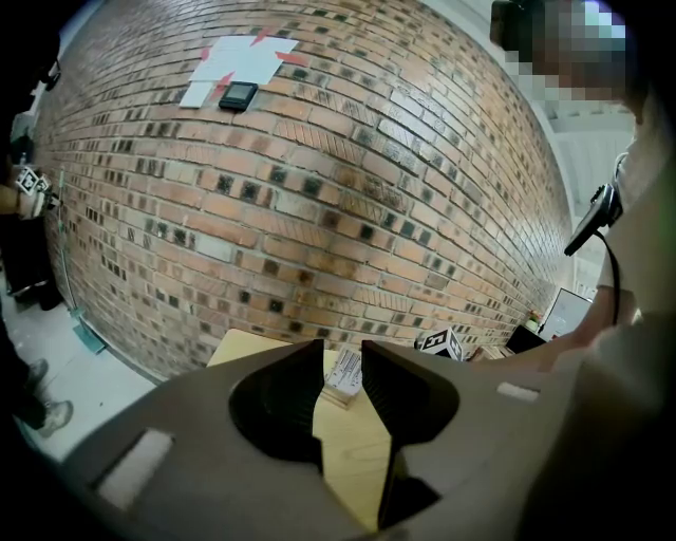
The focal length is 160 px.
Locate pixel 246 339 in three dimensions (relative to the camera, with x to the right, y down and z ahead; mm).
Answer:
(-299, 231, 447)

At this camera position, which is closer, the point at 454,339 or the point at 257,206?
the point at 454,339

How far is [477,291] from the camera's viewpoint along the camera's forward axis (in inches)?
24.01

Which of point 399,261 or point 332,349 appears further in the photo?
point 332,349

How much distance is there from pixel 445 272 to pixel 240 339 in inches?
29.51

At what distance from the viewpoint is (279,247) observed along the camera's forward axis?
0.411 metres

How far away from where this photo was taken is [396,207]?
0.426m

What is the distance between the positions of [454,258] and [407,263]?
216 millimetres

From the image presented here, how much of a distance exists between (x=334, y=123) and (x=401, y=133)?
0.193 metres

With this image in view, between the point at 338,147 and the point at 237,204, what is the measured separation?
29.9cm

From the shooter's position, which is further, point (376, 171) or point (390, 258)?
point (390, 258)

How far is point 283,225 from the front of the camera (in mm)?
394

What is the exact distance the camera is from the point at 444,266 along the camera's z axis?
523mm

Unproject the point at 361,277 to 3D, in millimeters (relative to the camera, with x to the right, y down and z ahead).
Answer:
(69, 27, 480)

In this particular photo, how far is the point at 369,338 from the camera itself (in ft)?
1.863

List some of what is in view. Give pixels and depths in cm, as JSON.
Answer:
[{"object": "holder", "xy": [342, 374], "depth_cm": 35.5}]

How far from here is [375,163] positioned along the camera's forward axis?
377 millimetres

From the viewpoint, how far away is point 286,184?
0.362m
